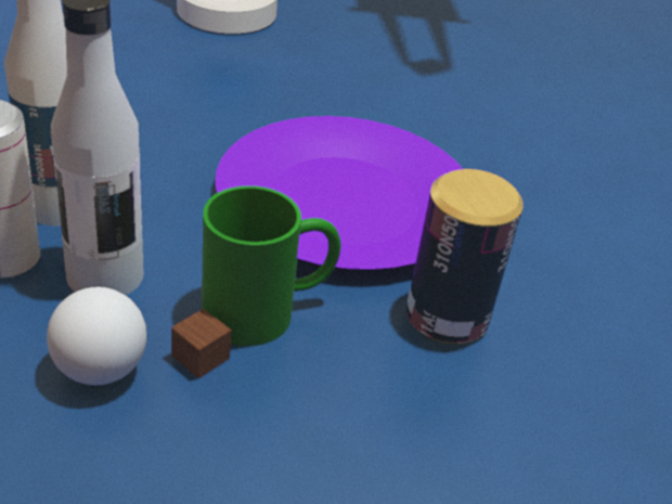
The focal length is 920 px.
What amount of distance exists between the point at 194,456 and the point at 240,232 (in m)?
0.179

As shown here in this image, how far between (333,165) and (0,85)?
358 millimetres

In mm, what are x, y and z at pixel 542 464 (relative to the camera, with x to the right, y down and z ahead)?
(140, 144, 625)

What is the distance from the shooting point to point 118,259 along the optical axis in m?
0.684

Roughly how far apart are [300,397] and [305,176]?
0.888 ft

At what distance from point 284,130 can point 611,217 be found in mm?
320

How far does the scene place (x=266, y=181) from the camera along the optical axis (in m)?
0.838

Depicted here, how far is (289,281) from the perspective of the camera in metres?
0.665

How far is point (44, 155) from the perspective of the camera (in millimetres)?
722

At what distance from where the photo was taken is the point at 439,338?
0.700 metres

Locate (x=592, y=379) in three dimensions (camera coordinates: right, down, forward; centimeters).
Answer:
(19.2, 9.6, 69.3)

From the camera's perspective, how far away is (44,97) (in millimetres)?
690

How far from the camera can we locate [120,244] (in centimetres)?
67.7

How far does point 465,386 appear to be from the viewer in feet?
2.209

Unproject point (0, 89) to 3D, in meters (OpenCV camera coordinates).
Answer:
(-0.342, -0.166, 0.927)

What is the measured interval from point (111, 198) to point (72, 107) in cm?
7.2

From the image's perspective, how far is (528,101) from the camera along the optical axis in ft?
3.351

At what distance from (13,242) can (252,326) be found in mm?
194
